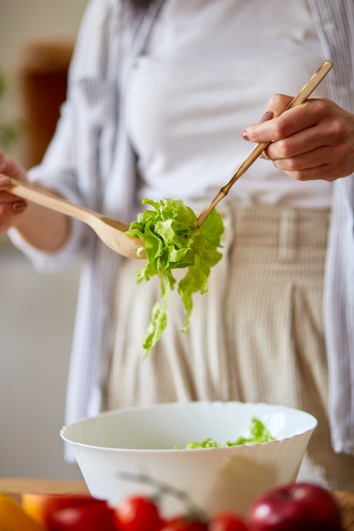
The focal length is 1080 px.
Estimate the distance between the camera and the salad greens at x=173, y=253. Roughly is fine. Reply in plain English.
From the lens, the salad greens at x=173, y=253 are about 114 centimeters away.
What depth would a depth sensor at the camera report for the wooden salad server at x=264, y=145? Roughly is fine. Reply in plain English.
The range from the camera to the wooden salad server at x=264, y=145 is 112 centimeters.
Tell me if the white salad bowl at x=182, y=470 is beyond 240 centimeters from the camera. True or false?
False.
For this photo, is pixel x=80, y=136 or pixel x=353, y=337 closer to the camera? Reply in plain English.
Looking at pixel x=80, y=136 and pixel x=353, y=337, what sits nearer the lens is pixel x=353, y=337.
